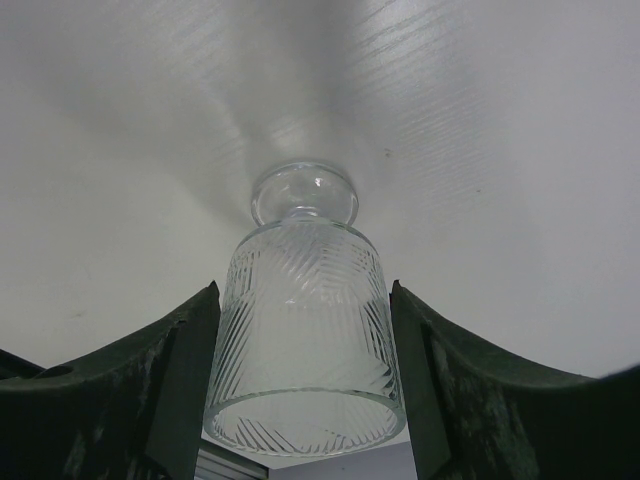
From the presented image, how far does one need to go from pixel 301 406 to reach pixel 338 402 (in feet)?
0.049

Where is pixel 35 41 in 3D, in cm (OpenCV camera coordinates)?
(-10.8, -7.6, 14.6)

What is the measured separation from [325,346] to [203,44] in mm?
123

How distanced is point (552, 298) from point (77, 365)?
302mm

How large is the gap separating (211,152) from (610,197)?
0.715 ft

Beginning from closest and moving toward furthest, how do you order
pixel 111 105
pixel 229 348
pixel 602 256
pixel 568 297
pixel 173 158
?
pixel 229 348, pixel 111 105, pixel 173 158, pixel 602 256, pixel 568 297

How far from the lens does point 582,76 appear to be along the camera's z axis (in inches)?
6.60

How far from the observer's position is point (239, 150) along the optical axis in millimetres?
185

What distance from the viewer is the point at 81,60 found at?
15.2 centimetres

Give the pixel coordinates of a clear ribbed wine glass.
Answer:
[305, 331]

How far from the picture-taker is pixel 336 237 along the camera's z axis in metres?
0.139

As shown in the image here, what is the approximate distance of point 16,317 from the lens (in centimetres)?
26.9

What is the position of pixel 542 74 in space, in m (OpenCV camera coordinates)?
(0.094, -0.072, 0.166)

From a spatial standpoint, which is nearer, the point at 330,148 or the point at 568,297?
the point at 330,148

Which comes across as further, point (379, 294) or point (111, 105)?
point (111, 105)

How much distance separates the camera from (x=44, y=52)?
149 millimetres

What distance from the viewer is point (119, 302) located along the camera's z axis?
10.36 inches

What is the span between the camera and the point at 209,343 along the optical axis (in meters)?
0.128
